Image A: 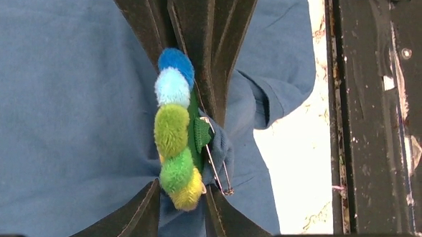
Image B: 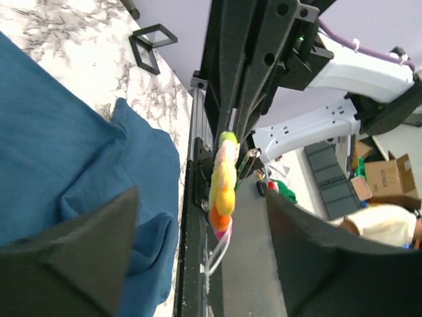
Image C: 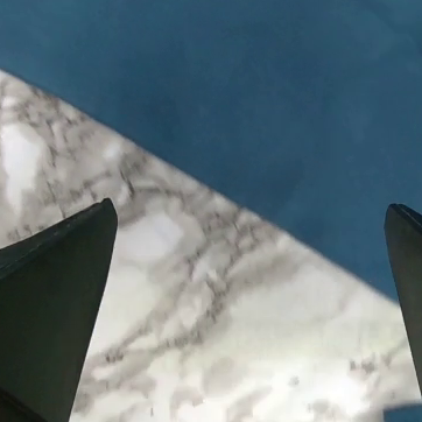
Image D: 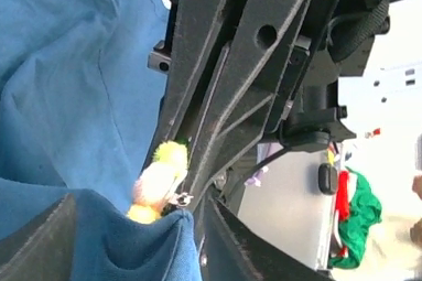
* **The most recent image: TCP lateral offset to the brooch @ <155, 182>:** 0.2 in to the right
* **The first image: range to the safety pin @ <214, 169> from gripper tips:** 1.0 in
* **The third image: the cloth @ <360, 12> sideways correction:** 1.6 in to the right
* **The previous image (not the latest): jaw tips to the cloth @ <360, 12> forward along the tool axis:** 3.0 in
